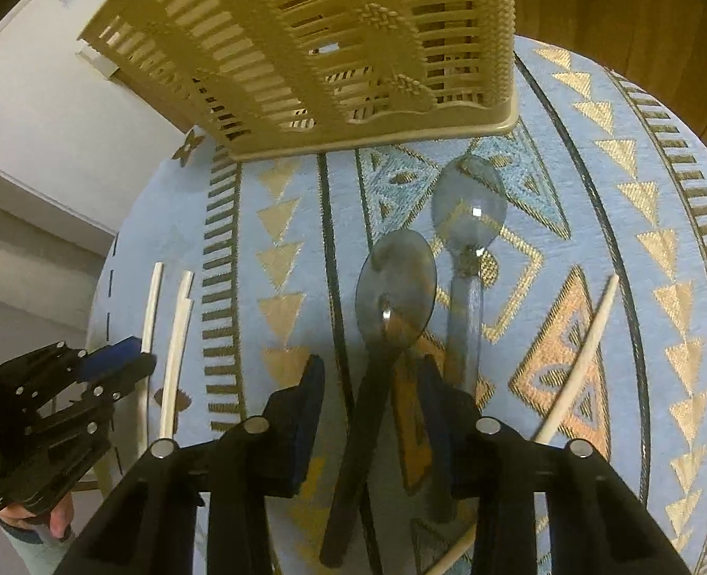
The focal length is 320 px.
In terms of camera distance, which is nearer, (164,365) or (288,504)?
(288,504)

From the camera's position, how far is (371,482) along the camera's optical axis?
0.395ft

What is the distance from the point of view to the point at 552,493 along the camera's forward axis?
2.34 inches

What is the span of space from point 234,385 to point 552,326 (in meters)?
0.156

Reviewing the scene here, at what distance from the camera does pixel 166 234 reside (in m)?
0.211

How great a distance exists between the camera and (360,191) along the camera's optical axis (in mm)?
155

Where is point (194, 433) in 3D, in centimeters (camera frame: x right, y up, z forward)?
(-9.7, -8.7, 16.1)

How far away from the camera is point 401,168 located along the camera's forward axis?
5.87 inches

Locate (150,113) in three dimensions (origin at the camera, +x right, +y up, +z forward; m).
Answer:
(-0.405, 0.340, 0.464)

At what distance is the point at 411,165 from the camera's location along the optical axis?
14.7 centimetres

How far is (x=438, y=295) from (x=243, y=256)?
0.109 metres

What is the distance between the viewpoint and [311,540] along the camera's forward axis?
122 mm

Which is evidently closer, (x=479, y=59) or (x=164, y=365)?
(x=479, y=59)

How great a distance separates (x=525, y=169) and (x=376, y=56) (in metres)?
0.084

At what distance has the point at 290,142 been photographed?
0.552 feet

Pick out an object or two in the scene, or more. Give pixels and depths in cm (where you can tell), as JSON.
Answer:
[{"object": "single chopstick", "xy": [581, 357], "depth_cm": 10.2}, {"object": "tan slotted basket", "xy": [323, 45], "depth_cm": 9.8}, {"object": "clear bluish spoon", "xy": [468, 210]}]

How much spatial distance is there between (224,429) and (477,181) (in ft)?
0.595

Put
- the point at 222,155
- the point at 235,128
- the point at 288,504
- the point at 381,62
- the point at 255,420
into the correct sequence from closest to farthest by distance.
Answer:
the point at 255,420
the point at 381,62
the point at 288,504
the point at 235,128
the point at 222,155
